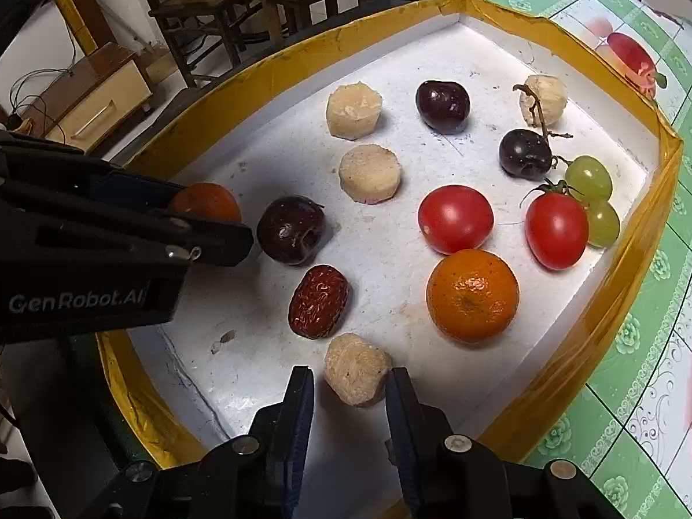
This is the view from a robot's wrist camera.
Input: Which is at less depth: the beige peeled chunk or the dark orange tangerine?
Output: beige peeled chunk
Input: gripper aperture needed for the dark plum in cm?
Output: 2.8
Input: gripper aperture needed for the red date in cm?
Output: 2.1
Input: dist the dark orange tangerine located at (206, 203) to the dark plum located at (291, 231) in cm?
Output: 4.1
